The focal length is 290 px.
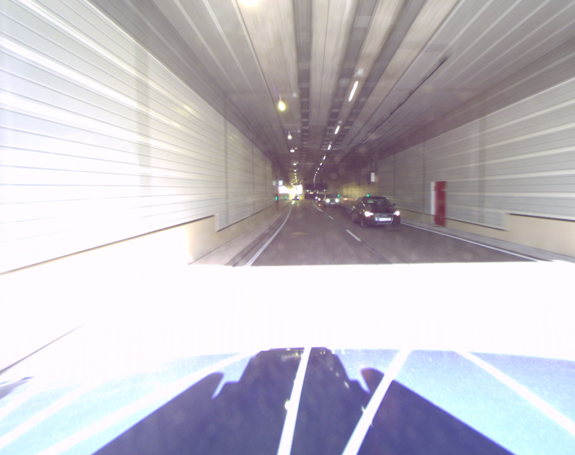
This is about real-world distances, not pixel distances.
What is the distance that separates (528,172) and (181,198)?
8538 millimetres

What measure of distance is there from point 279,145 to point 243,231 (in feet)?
28.5

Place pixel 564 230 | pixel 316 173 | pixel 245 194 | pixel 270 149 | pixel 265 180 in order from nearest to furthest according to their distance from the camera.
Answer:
pixel 564 230, pixel 245 194, pixel 265 180, pixel 270 149, pixel 316 173

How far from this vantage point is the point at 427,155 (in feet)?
44.5

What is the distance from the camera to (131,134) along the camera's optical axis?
4635mm

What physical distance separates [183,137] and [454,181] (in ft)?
32.6

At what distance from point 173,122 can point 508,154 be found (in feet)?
28.9

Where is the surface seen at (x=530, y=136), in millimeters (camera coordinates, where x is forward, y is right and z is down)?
(6877, 6212, -2301)

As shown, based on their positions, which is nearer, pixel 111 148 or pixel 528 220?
pixel 111 148

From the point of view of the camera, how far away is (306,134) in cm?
1521

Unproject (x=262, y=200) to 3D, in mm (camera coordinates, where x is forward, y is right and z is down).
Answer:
(17975, -1445, -1684)

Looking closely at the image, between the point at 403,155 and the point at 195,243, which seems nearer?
the point at 195,243

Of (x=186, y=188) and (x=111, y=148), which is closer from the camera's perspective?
(x=111, y=148)

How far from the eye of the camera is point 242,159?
12116 mm

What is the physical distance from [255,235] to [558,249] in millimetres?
9774

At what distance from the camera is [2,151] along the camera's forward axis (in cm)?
279

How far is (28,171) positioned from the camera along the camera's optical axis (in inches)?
120

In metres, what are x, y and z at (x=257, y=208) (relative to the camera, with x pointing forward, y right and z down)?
(15.95, -1.56, -1.04)

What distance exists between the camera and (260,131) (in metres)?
14.9

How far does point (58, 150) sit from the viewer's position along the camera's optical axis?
336 cm

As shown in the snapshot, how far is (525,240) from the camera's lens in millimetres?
7351

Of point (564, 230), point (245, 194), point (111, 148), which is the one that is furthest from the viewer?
point (245, 194)

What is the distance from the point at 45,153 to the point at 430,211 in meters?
13.9
